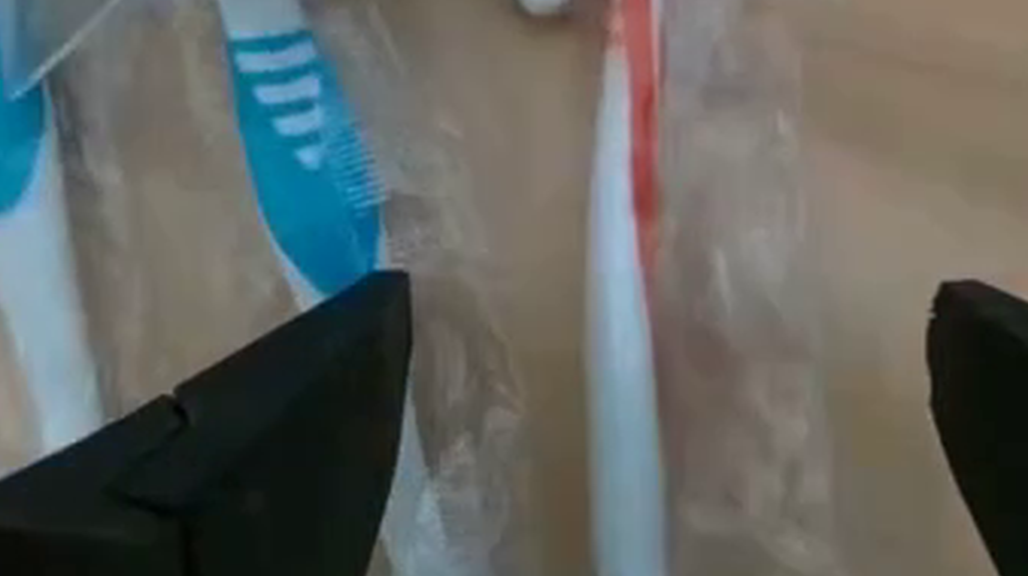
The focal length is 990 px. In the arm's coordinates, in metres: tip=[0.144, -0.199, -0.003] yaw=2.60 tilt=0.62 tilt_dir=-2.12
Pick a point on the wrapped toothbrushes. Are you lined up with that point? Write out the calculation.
Wrapped toothbrushes: at (623, 171)
Where the gripper would land if lowered vertically: (656, 317)
Offset right in the picture ≈ -0.004 m
Offset up in the picture ≈ 0.018 m
Picture right, in the arm's axes = (cos(yaw), sin(yaw)) = (cos(2.60), sin(2.60)) = (-0.857, 0.516)
Picture up, in the arm's axes = (-sin(yaw), cos(yaw)) = (-0.516, -0.857)
Move = offset right × picture right + offset up × picture up = -0.004 × (-0.857, 0.516) + 0.018 × (-0.516, -0.857) = (-0.006, -0.017) m
Goal = tip + move = (0.144, -0.199) + (-0.006, -0.017) = (0.138, -0.216) m
Length of the move = √((-0.006)² + (-0.017)²) = 0.018 m
Lined up (within 0.02 m)? 0.018 < 0.02, so yes
